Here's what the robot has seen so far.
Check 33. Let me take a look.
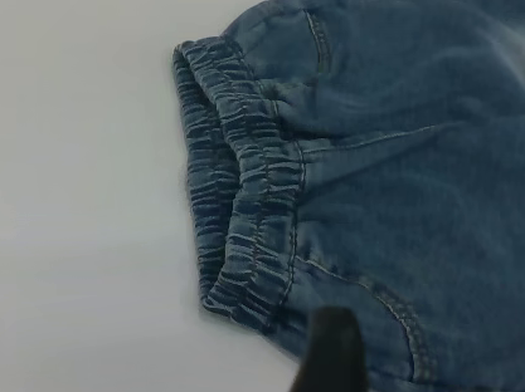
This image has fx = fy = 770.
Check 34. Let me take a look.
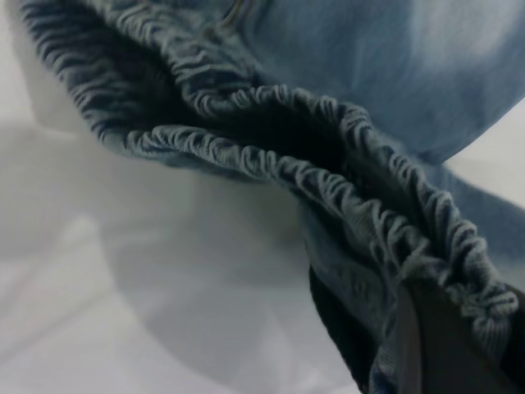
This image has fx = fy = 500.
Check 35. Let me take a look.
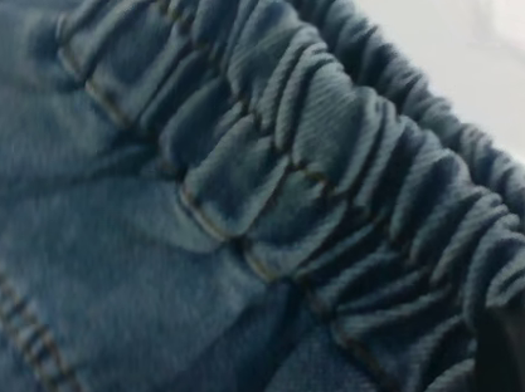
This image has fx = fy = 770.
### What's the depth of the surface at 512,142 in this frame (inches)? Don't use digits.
Eighteen inches.

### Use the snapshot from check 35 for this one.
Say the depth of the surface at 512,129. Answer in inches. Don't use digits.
Eighteen inches.

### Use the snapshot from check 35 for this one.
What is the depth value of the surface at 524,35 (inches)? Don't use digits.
Nineteen inches.

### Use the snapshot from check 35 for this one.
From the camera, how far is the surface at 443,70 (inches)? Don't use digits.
Seventeen inches.

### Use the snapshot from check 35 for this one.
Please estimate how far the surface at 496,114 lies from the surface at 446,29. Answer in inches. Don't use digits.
Two inches.

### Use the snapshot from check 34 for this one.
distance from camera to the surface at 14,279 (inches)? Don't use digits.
Ten inches.

